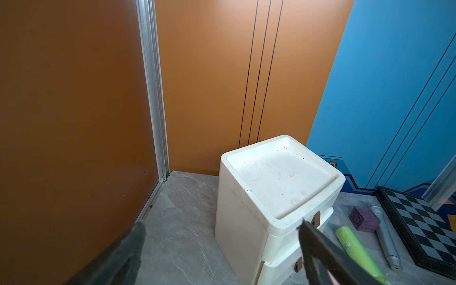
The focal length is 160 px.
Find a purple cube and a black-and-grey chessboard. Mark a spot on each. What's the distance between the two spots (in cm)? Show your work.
Purple cube: at (364, 220), depth ~ 54.5 cm
Black-and-grey chessboard: at (410, 206), depth ~ 65.0 cm
Difference across the image ~ 28.1 cm
Depth difference = 65.0 - 54.5 = 10.5 cm
Total distance = sqrt(difference across the image**2 + depth difference**2) = sqrt(28.1**2 + 10.5**2) = 30.0 cm
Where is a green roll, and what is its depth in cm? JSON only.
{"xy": [353, 246], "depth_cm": 48.6}
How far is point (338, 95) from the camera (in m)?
0.605
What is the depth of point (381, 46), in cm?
53.4
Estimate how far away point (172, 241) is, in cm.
48.3
